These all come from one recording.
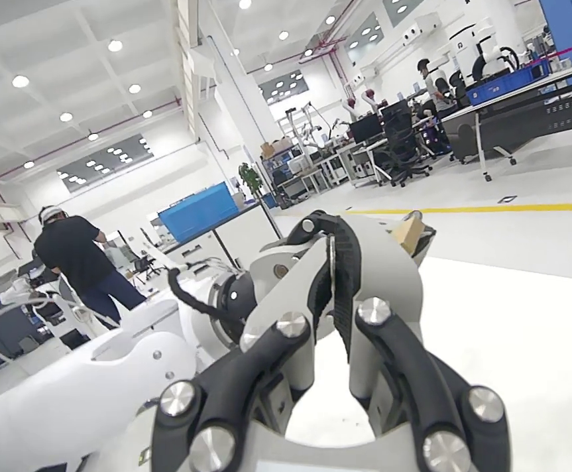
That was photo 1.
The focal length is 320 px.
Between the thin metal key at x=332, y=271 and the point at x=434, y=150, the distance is 508.5 centimeters.
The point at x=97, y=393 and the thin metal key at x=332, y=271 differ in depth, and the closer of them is the thin metal key at x=332, y=271.
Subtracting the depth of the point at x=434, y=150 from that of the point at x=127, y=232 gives 212.7 centimeters.
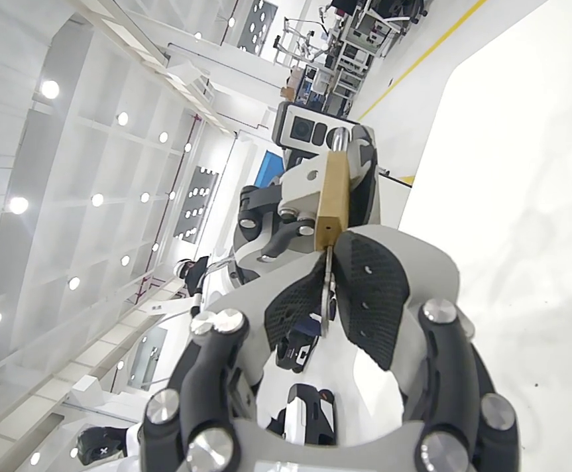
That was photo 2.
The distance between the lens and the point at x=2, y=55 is 281.1 centimeters.
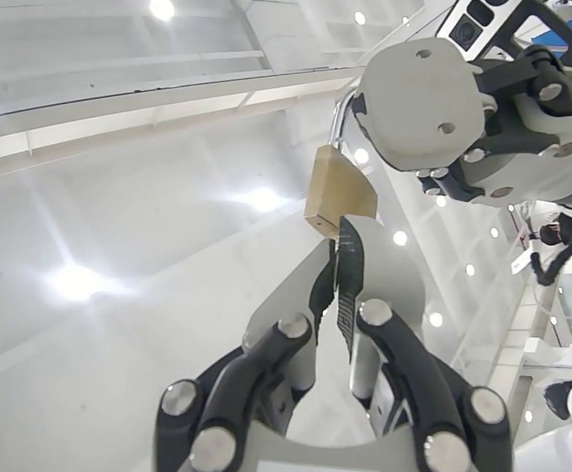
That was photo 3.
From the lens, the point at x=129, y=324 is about 247.3 centimeters away.
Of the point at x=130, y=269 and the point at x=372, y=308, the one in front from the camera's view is the point at x=372, y=308.
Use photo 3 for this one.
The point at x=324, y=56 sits 424.9 centimeters from the camera.
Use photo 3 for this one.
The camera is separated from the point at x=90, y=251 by 243.7 centimeters.
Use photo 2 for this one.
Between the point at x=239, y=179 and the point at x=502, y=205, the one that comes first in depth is the point at x=502, y=205.
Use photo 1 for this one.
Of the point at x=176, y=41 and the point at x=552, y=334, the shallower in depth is the point at x=552, y=334.
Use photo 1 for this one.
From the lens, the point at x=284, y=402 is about 9.7 centimeters away.
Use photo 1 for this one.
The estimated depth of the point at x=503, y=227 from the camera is 203.3 centimeters.
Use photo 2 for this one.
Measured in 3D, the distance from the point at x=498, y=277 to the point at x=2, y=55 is 411.5 centimeters.
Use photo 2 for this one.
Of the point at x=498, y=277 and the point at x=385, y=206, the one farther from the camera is the point at x=385, y=206.
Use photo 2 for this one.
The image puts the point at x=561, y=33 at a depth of 28.7 centimeters.
